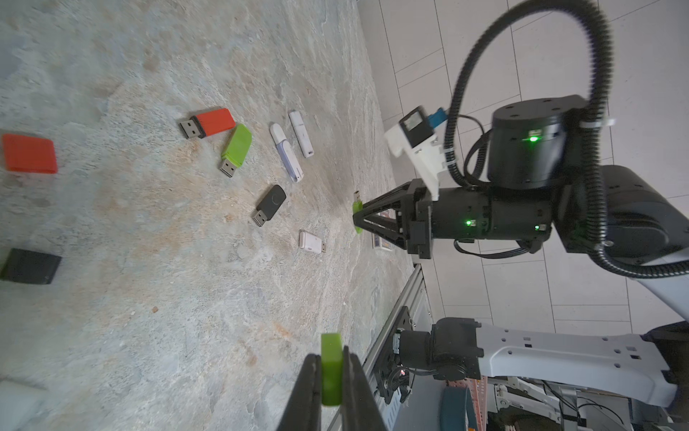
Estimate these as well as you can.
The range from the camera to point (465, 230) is 27.0 centimeters.
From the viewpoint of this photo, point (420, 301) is 64.7 centimeters away.
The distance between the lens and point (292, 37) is 34.1 centimeters.
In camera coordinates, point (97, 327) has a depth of 13.5 centimeters.
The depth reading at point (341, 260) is 36.2 centimeters.
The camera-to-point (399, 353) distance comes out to 43.5 centimeters.
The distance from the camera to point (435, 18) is 56.9 centimeters.
